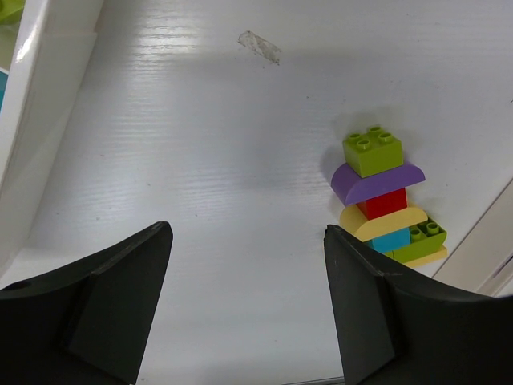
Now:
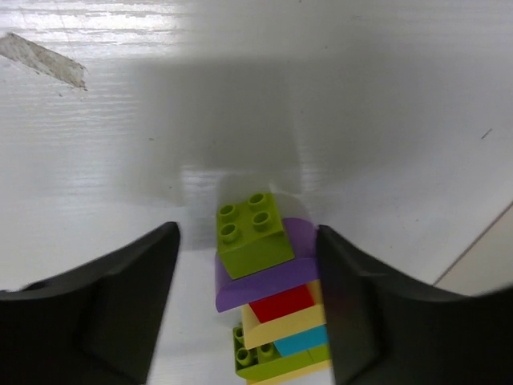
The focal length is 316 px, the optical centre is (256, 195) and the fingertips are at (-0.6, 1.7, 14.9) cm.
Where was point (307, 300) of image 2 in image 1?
[403, 202]
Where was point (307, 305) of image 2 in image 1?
[402, 207]
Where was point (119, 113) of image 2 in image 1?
[293, 79]
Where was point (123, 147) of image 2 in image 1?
[292, 102]
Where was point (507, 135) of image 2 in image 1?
out of view
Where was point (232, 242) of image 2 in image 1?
[365, 150]
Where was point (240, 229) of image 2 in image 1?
[370, 142]
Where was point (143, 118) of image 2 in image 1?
[306, 83]
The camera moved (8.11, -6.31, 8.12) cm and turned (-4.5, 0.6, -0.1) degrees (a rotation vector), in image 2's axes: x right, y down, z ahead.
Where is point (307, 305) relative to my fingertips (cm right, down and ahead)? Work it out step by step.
Match in image 1: (402, 207)
Lens distortion: small
With the camera's turn undone = (402, 207) rotated by (4.5, -0.6, 0.1) degrees = (398, 182)
Shift in y = 182 - 305 = -123 px
Pixels from centre = 182 - 195 = -13 px
Depth = (focal length * move down - pixels from centre * move ahead) / shift = (316 * (-6.31) - (-13) * 8.12) / (-123) = (-1993.96 - (-105.56)) / (-123) = -1888.4 / (-123) = 15.4 cm
Right of the camera = (x - centre x) * depth / focal length = (307 - 256) * 15.4 / 316 = 2.5 cm
Down from the camera = (y - centre y) * depth / focal length = (305 - 195) * 15.4 / 316 = 5.4 cm
Offset = (right, down, depth) - fingertips = (2.5, 5.4, 15.4) - (-0.6, 1.7, 14.9) = (3.1, 3.7, 0.5) cm
Between the fingers? no
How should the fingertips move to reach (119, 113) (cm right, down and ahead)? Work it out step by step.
Match in image 1: (293, 79)
Lens distortion: small
With the camera's turn undone = (293, 79) rotated by (4.5, -0.6, 0.1) degrees = (291, 50)
Shift in x = 291 - 119 = 172 px
Pixels from centre = 291 - 256 = 35 px
Depth = (focal length * move right - pixels from centre * move ahead) / shift = (316 * 8.11 - 35 * 8.12) / 172 = (2562.76 - 284.2) / 172 = 2278.56 / 172 = 13.2 cm
Right of the camera = (x - centre x) * depth / focal length = (119 - 256) * 13.2 / 316 = -5.7 cm
Down from the camera = (y - centre y) * depth / focal length = (113 - 195) * 13.2 / 316 = -3.4 cm
Offset = (right, down, depth) - fingertips = (-5.7, -3.4, 13.2) - (-0.6, 1.7, 14.9) = (-5.1, -5.1, -1.7) cm
Between the fingers? no
